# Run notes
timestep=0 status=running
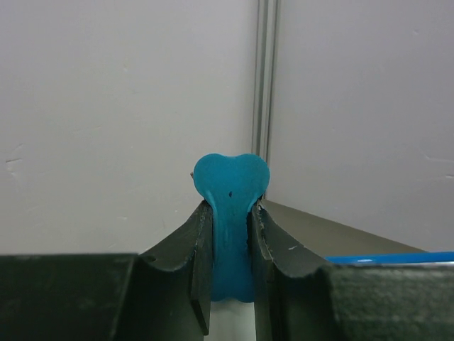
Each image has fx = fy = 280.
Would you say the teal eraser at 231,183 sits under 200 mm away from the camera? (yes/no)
yes

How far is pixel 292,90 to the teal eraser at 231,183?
They're about 441 mm apart.

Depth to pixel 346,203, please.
It's roughly 523 mm from the lens.

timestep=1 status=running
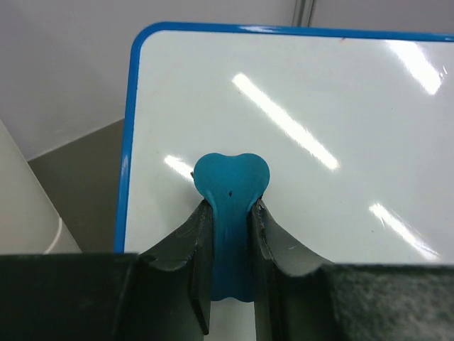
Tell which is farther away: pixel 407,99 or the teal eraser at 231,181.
Pixel 407,99.

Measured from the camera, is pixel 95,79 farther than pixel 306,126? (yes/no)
yes

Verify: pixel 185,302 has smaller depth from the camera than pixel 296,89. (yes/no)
yes

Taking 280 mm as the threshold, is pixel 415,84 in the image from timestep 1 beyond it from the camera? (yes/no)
no

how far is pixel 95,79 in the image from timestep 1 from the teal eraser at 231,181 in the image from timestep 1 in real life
I get 270 mm.

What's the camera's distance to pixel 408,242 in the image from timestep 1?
Estimated at 159 mm.

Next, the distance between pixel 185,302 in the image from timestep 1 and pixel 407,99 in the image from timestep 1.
Best guess: 177 mm.

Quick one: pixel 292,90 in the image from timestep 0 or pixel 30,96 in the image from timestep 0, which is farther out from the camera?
It would be pixel 292,90 in the image from timestep 0.

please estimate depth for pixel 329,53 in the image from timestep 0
That's 466 mm.

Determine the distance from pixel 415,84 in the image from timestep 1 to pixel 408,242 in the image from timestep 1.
It comes to 98 mm.

